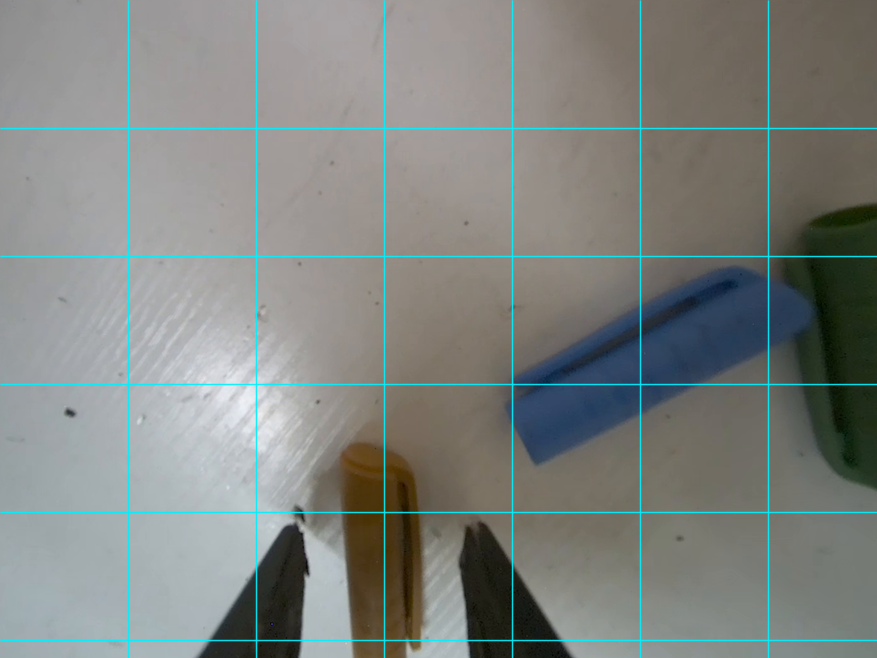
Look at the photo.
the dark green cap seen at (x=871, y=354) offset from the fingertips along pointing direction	6mm
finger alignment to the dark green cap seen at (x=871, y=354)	94mm right; 44mm up
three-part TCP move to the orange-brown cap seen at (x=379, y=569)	0mm left; 5mm down; 1mm back
